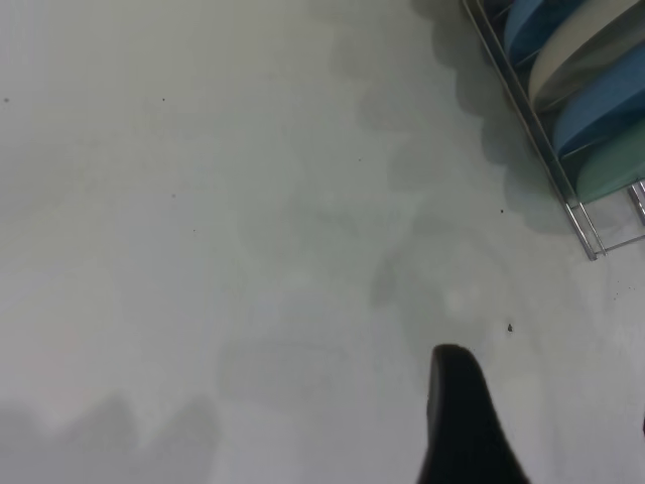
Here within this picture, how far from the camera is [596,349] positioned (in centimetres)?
42.6

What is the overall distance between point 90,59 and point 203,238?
0.100 m

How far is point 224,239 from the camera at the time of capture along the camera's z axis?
305 millimetres

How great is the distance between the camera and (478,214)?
405 millimetres

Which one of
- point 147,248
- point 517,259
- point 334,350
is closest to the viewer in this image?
point 147,248

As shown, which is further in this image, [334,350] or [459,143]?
[459,143]

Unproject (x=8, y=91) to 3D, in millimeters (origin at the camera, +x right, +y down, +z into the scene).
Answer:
(-140, -69, 273)

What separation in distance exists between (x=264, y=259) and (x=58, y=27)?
5.75 inches

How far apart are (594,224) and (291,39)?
26.5cm

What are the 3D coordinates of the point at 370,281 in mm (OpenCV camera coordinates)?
(23, 18, 343)

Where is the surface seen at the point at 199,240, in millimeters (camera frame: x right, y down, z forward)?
(-63, -4, 298)

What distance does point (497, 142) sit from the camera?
1.431 ft

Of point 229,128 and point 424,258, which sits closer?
point 229,128

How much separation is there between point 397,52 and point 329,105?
3.06 inches

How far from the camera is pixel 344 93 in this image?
0.375m

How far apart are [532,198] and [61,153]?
0.308m

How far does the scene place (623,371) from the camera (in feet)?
1.422

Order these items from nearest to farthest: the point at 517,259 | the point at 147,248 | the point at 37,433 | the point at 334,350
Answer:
the point at 37,433 < the point at 147,248 < the point at 334,350 < the point at 517,259

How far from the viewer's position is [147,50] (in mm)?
314

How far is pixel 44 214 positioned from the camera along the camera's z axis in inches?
10.45

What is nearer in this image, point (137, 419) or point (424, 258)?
point (137, 419)

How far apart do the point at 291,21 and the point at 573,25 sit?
166 mm

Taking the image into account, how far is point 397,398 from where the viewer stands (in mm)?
330
